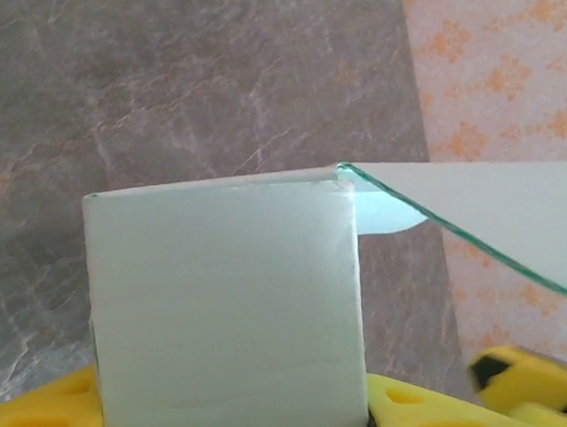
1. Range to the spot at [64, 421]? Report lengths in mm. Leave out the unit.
67
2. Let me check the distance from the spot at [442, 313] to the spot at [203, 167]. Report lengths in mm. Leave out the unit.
437
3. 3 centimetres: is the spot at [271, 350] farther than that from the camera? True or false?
True.
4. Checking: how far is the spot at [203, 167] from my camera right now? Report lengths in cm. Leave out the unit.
32
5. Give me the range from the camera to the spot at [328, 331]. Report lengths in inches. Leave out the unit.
3
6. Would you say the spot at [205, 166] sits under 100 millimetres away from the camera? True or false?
False.
